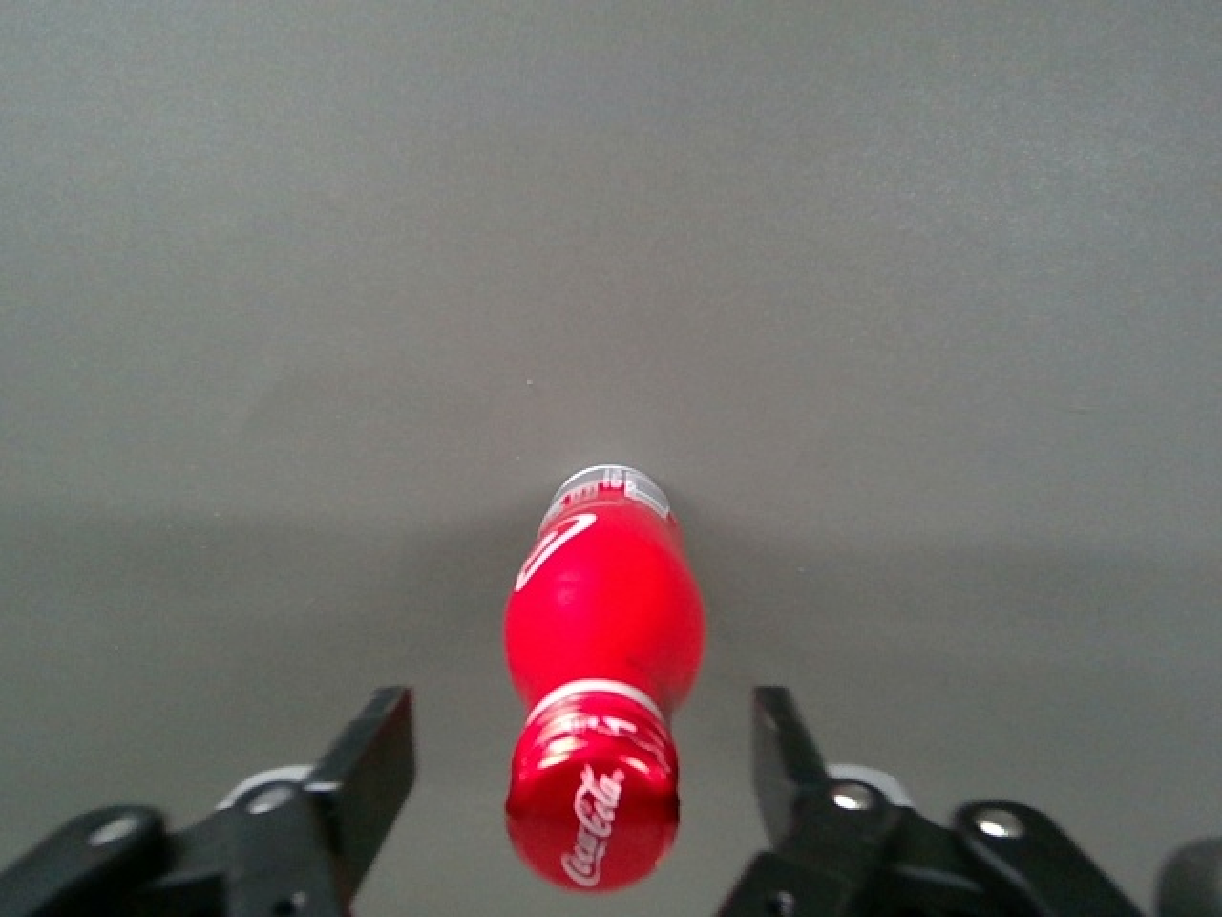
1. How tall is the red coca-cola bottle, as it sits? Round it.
About 0.17 metres
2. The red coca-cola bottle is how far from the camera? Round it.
About 0.16 metres
